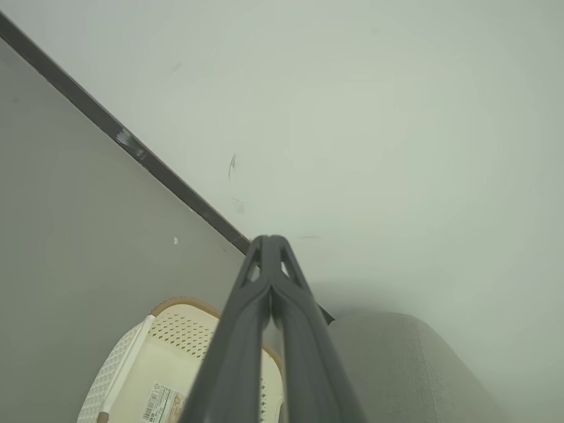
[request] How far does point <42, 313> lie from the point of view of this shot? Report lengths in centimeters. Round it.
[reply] approximately 37 cm
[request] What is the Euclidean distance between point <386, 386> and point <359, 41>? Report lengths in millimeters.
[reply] approximately 593 mm
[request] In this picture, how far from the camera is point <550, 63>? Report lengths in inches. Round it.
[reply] approximately 15 in
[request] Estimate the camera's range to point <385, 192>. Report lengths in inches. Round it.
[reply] approximately 23 in
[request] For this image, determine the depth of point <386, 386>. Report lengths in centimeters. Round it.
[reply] approximately 52 cm
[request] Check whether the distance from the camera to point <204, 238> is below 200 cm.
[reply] yes
